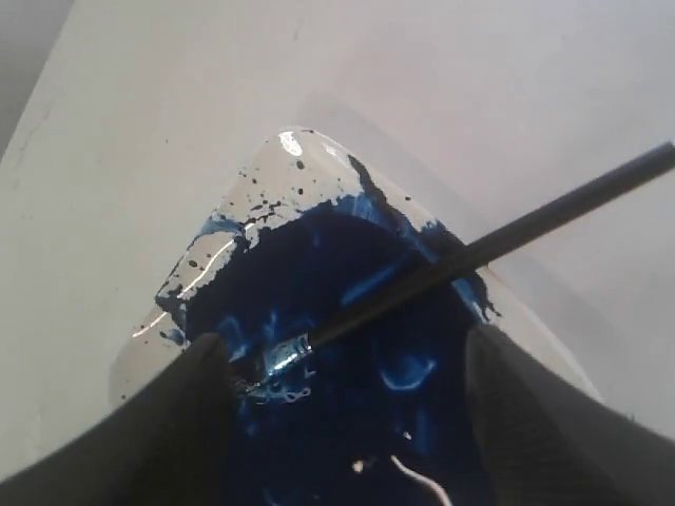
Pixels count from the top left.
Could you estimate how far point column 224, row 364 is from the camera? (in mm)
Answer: approx. 115 millimeters
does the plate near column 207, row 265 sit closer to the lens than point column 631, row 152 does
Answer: no
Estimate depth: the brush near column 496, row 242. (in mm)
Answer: approx. 243 millimeters
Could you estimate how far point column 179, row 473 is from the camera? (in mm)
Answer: approx. 89 millimeters
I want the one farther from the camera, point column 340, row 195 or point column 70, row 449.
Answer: point column 340, row 195
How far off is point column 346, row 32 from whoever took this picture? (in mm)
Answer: approx. 306 millimeters
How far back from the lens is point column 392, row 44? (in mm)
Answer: approx. 289 millimeters
